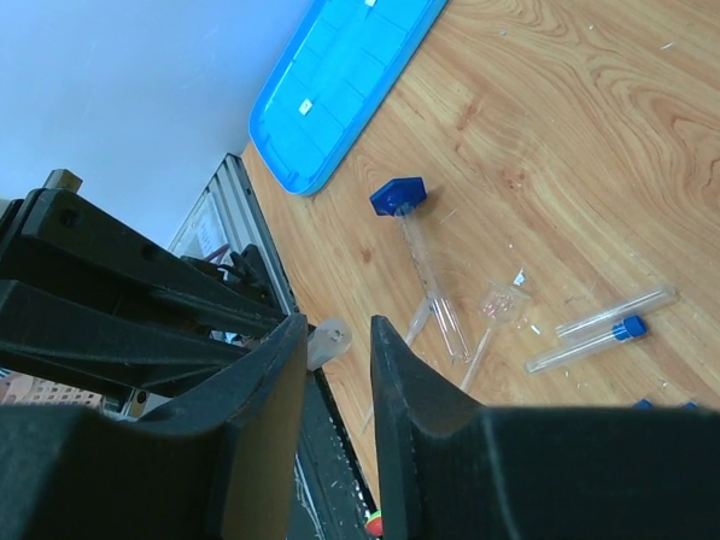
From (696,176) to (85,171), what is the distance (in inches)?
29.94

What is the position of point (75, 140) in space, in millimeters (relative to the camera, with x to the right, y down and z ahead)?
(-411, -187, 667)

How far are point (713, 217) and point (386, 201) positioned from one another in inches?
9.61

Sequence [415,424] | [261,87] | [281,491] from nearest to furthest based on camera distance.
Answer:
[415,424] → [281,491] → [261,87]

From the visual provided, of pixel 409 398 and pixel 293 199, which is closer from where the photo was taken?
pixel 409 398

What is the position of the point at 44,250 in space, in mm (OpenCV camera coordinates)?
(-121, -8, 177)

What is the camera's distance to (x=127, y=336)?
18.0 centimetres

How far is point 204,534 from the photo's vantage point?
6.2cm

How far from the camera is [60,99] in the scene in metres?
0.62

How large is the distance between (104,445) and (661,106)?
0.38m

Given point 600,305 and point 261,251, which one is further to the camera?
point 261,251

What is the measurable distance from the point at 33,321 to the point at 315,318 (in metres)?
0.38

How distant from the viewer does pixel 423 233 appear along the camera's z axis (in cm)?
44.6

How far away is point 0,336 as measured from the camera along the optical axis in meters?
0.16

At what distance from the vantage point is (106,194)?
29.38 inches

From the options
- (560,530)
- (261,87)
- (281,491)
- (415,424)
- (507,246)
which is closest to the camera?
(560,530)

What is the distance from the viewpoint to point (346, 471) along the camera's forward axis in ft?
1.48

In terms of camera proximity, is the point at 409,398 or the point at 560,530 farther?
the point at 409,398

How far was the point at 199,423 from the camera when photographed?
67 mm

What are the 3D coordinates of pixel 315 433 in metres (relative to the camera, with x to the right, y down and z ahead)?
(-0.047, 0.171, 0.492)

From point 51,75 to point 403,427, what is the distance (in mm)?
723

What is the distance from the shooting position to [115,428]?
4.0 cm

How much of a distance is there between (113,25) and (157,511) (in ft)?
2.30
